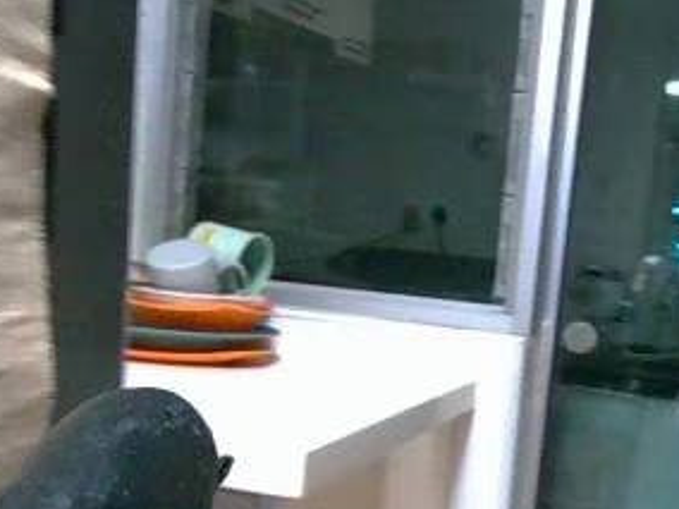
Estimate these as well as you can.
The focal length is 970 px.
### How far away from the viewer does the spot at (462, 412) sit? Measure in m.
1.03 m.

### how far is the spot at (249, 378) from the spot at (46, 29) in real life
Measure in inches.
19 in.

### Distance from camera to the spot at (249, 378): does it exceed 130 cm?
No.

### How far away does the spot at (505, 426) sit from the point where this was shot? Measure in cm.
106 cm.

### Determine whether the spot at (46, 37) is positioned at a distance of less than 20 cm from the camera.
No.

